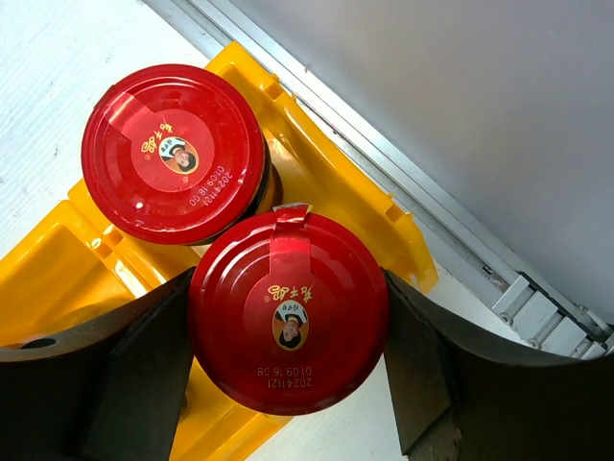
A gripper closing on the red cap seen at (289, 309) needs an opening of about 6 cm.
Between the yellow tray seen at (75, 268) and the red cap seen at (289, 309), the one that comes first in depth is the red cap.
